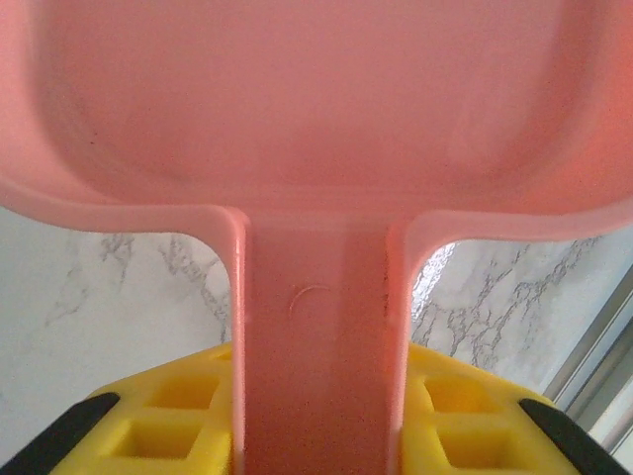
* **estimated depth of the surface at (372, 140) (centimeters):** 9
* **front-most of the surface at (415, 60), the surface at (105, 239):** surface at (415, 60)
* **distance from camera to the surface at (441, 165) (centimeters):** 9
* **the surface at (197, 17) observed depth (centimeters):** 9
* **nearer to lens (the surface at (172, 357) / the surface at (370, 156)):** surface at (370, 156)
